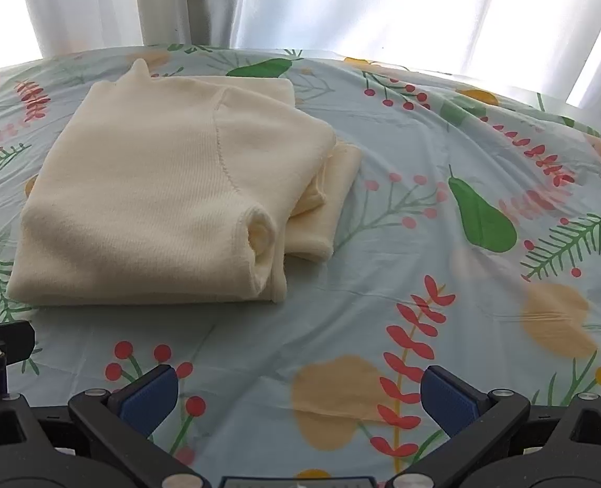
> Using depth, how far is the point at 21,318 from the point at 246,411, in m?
0.176
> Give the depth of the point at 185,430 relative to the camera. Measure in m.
0.188
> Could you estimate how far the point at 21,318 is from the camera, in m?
0.222
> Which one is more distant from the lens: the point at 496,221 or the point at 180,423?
point at 496,221
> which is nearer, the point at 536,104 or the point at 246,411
point at 246,411
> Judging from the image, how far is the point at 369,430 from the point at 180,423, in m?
0.105
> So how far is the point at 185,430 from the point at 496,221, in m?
0.288
